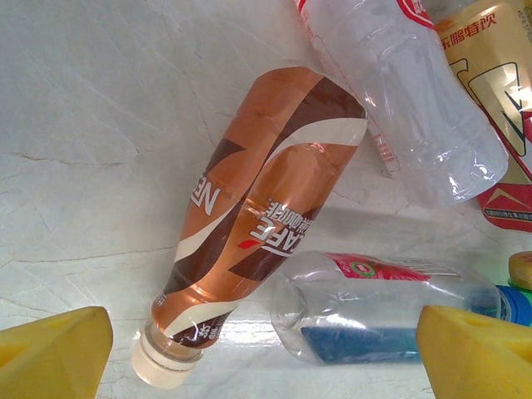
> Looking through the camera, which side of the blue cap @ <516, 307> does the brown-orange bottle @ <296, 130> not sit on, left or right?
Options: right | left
right
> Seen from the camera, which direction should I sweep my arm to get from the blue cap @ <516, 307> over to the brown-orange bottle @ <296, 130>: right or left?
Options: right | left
left
